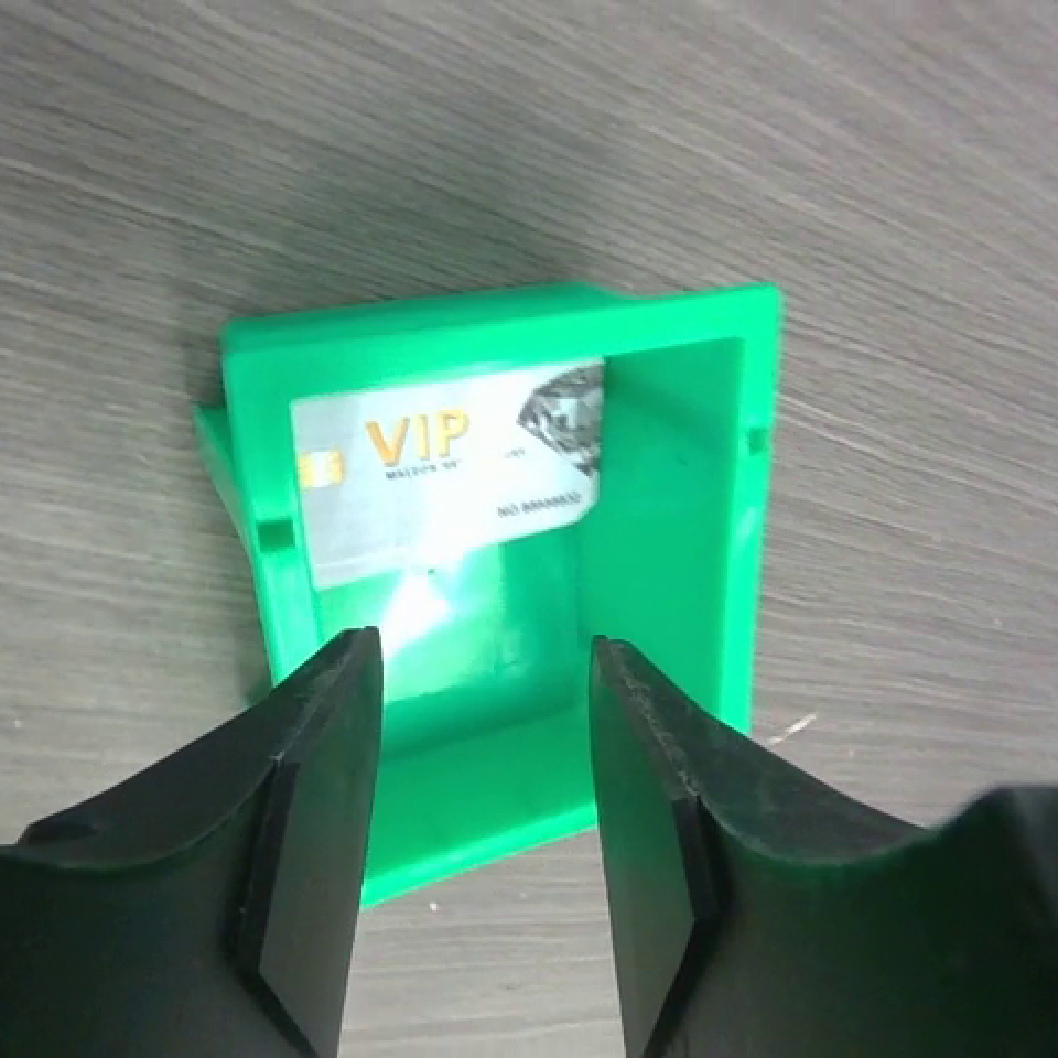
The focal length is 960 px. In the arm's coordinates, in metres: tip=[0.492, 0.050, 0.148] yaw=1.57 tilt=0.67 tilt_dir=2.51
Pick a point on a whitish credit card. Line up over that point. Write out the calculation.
Whitish credit card: pixel (448, 468)
Where the gripper would land: (312, 481)
Error right in the picture ≈ 0.036 m
Error up in the picture ≈ -0.001 m
Picture right, in the arm's axes = (cos(yaw), sin(yaw)) = (cos(1.57), sin(1.57)) = (0.001, 1.000)
Picture up, in the arm's axes = (-sin(yaw), cos(yaw)) = (-1.000, 0.001)
Move = error right × picture right + error up × picture up = 0.036 × (0.001, 1.000) + (-0.001) × (-1.000, 0.001) = (0.001, 0.036) m
Goal = tip + move = (0.492, 0.050) + (0.001, 0.036) = (0.493, 0.086) m
Distance to move = √(0.001² + 0.036²) = 0.036 m
Lined up before the move (within 0.02 m)? 0.036 ≥ 0.02, so no
